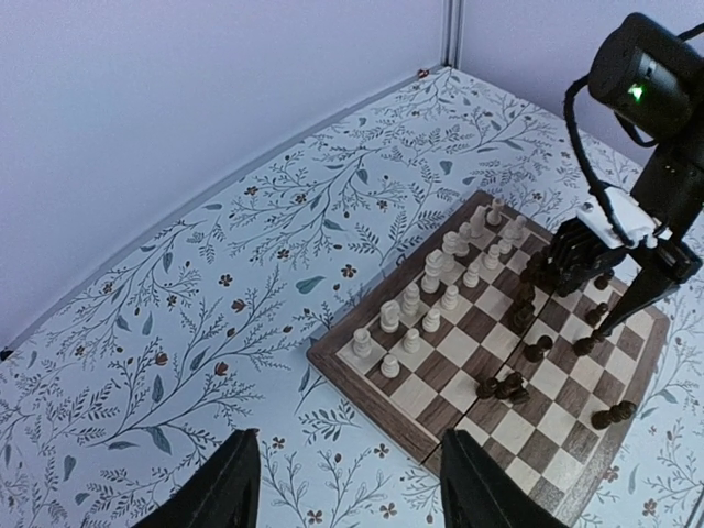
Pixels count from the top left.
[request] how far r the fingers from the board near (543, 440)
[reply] about 0.259 m
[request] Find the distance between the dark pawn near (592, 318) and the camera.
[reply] about 0.317 m
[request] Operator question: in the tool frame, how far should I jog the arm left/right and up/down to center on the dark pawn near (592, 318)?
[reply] right: 0.241 m, down: 0.103 m
